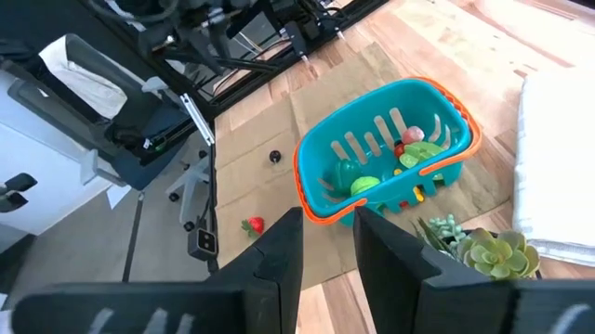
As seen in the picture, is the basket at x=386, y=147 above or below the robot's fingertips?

above

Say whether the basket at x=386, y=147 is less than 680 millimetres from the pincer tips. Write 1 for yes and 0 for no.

1

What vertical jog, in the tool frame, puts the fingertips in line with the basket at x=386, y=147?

down by 92 millimetres

